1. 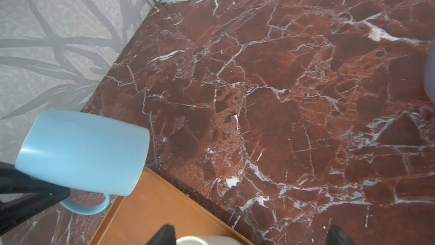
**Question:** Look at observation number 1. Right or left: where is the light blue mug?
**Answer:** left

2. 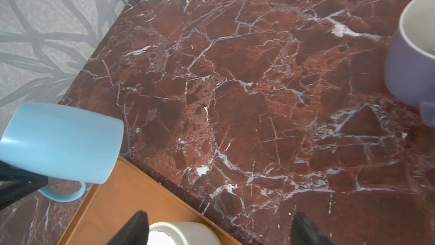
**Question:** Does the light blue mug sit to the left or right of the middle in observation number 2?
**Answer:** left

